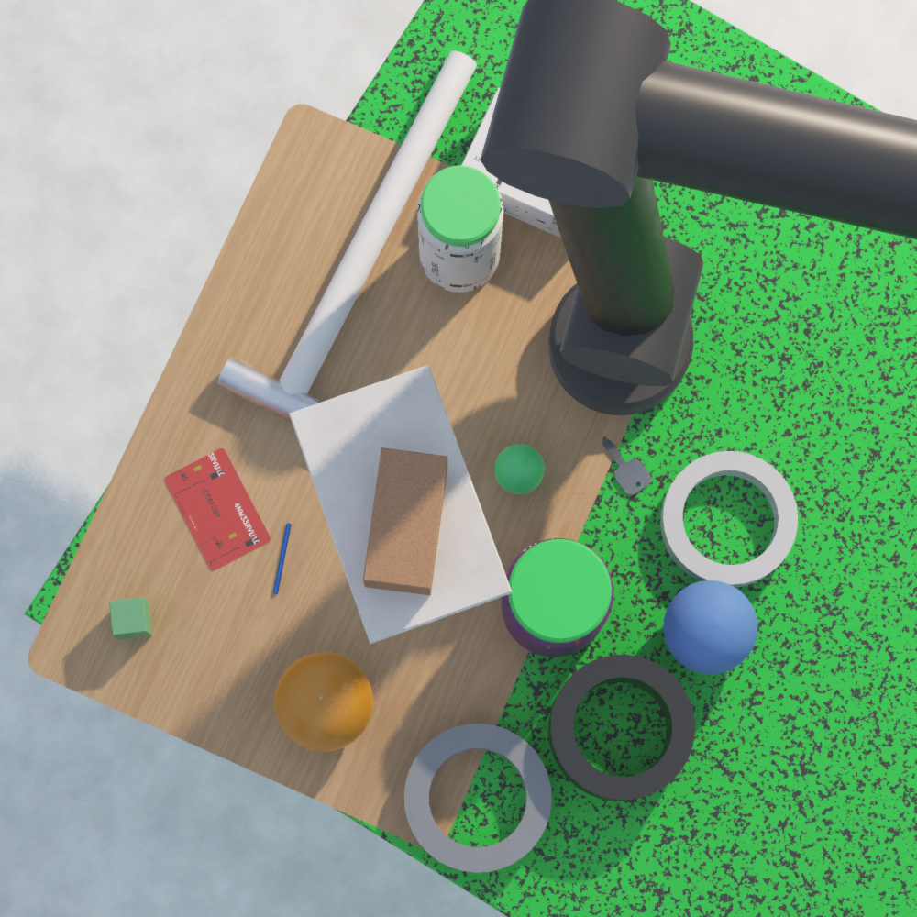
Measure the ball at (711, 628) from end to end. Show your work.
True span ≈ 7.1 cm
Opposite edges: (677, 594), (743, 660)
Span in the image = √((743 − 677)² + (660 − 594)²) = 93 px
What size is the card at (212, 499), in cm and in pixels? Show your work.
True span ≈ 8.6 cm
Opposite edges: (193, 462), (241, 555)
Span in the image = √((241 − 193)² + (555 − 462)²) = 105 px
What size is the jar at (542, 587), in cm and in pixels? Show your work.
True span ≈ 8.2 cm
Opposite edges: (510, 566), (601, 627)
Span in the image = √((601 − 510)² + (627 − 566)²) = 110 px
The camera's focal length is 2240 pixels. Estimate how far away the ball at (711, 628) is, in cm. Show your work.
Depth = focal length × true span ÷ span in the image = 2240 × 7.1 ÷ 93 = 171.0 cm
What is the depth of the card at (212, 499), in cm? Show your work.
Depth = focal length × true span ÷ span in the image = 2240 × 8.6 ÷ 105 = 183.5 cm
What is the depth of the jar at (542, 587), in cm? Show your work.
Depth = focal length × true span ÷ span in the image = 2240 × 8.2 ÷ 110 = 167.0 cm
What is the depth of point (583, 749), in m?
1.762
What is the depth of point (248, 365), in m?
1.798
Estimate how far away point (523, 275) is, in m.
1.828
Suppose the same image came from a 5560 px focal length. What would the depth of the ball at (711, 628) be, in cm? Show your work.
Depth = focal length × true span ÷ span in the image = 5560 × 7.1 ÷ 93 = 424.5 cm
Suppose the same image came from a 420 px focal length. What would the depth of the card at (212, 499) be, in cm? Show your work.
Depth = focal length × true span ÷ span in the image = 420 × 8.6 ÷ 105 = 34.4 cm
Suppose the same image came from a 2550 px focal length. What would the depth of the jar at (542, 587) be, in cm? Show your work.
Depth = focal length × true span ÷ span in the image = 2550 × 8.2 ÷ 110 = 190.1 cm
